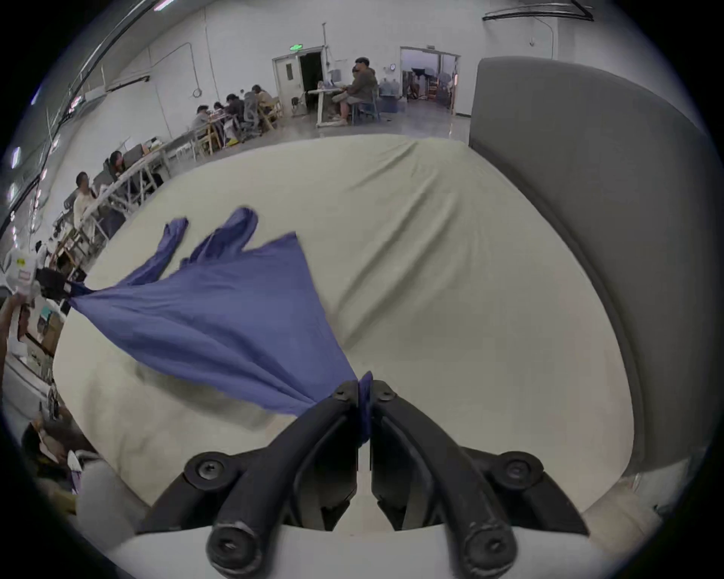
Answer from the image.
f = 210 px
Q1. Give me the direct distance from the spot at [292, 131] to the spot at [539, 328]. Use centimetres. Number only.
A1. 471.4

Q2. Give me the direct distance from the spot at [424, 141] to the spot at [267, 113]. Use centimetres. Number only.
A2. 474.8

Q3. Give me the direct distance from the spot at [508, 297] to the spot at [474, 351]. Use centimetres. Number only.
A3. 12.5

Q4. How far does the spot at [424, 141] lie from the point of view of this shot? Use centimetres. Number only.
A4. 84.3

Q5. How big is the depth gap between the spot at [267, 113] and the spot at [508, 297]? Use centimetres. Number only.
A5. 308.8

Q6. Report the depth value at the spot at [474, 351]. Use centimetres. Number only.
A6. 26.2

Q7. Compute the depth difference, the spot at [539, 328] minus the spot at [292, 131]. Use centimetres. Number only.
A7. -306.0

